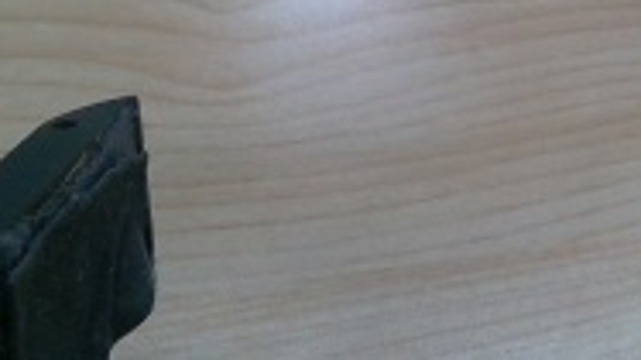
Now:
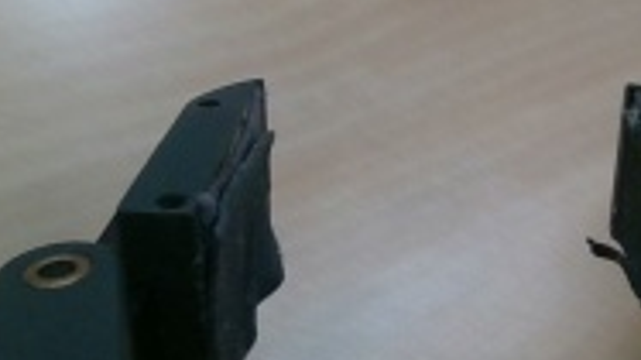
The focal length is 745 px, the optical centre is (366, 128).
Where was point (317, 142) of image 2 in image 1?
out of view
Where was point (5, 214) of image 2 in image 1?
out of view
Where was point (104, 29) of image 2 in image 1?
out of view
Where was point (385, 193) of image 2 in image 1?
out of view
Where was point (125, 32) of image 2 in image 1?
out of view
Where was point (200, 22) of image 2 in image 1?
out of view
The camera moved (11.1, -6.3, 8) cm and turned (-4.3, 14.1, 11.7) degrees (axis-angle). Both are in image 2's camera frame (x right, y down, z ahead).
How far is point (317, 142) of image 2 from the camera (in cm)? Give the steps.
Same point in image 1: out of view, so can't triangulate
Estimated depth ≈ 15.4 cm
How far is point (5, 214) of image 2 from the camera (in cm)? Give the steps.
Same point in image 1: out of view, so can't triangulate
Estimated depth ≈ 12.7 cm
